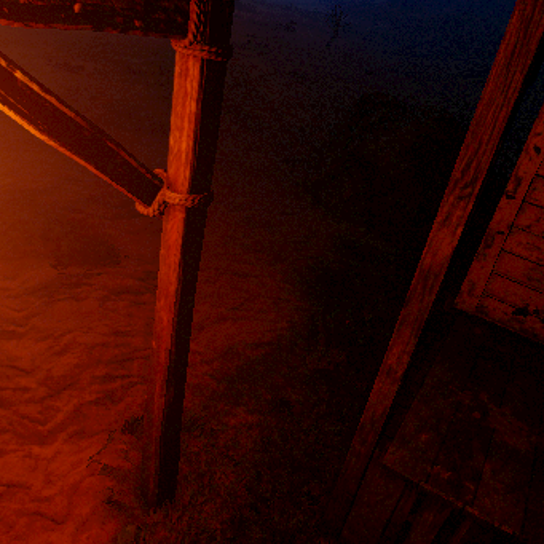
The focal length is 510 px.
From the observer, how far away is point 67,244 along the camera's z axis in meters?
5.83

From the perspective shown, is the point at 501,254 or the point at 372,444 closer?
the point at 372,444

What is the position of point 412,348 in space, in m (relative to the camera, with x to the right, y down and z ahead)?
(0.73, 0.40, 2.59)

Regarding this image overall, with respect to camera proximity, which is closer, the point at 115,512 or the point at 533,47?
the point at 533,47

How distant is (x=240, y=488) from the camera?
3.52 meters

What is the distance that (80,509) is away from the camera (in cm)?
339

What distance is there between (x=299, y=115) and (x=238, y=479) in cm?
1060

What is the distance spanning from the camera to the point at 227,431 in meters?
4.09

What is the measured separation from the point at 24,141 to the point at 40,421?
5796mm

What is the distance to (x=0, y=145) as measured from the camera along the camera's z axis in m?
7.97

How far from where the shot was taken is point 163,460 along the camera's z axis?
3.17 metres

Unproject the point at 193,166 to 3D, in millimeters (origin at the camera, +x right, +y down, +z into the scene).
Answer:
(-323, -448, 2197)

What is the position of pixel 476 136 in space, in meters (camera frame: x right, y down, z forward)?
(0.85, -0.56, 2.05)

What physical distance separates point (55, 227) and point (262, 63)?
1327 cm

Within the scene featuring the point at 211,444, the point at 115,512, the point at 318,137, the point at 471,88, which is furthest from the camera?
the point at 471,88

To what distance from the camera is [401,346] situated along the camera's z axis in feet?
8.60

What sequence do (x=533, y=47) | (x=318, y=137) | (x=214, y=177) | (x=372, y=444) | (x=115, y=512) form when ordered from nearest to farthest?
(x=533, y=47) → (x=372, y=444) → (x=115, y=512) → (x=214, y=177) → (x=318, y=137)

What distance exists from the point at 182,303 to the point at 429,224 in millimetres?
5672

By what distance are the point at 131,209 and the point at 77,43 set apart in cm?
927

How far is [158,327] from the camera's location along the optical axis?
8.91 ft

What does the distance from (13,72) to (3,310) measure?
143 inches

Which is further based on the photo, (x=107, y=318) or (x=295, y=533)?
(x=107, y=318)

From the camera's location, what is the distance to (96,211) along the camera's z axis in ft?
22.1
